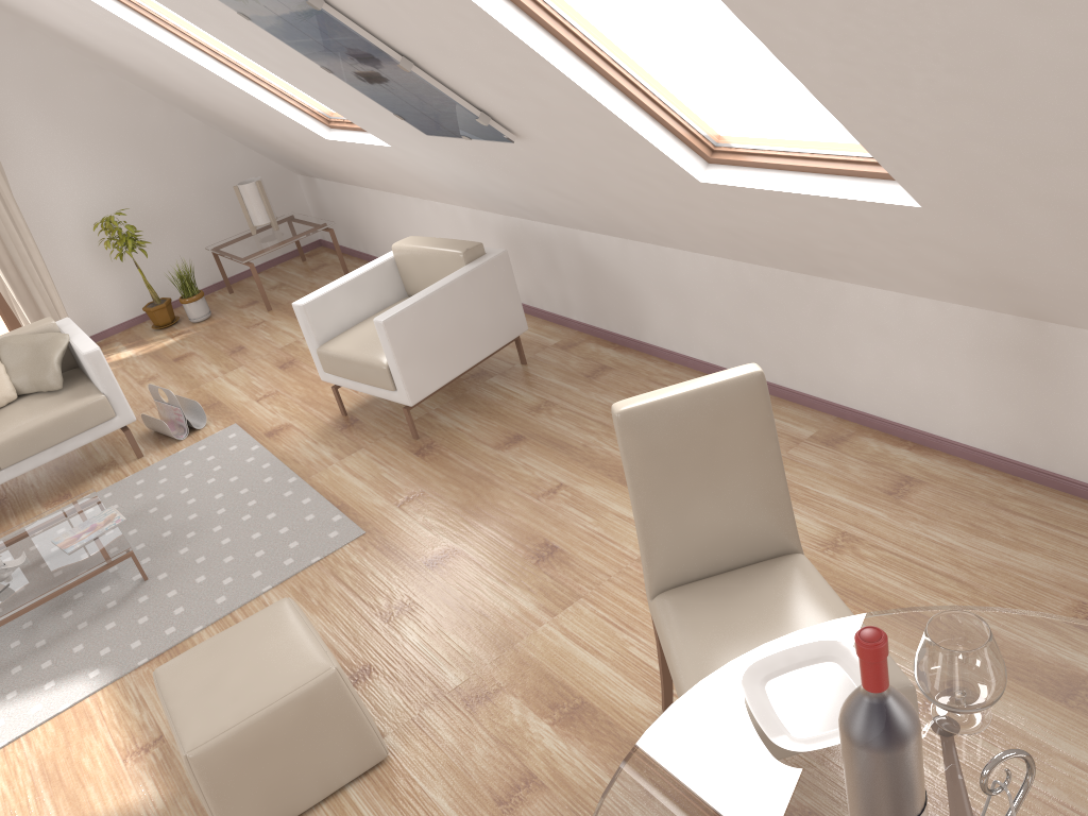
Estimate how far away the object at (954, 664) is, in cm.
149.6
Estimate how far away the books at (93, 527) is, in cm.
401.9
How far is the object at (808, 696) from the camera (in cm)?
162.4
